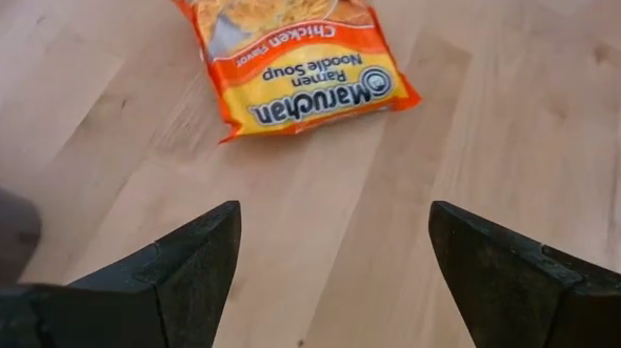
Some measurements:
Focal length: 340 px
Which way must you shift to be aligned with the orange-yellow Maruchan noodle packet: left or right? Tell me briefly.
Pretty sure it's left.
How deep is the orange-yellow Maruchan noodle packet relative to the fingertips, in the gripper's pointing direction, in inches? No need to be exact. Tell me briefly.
Approximately 5 in.
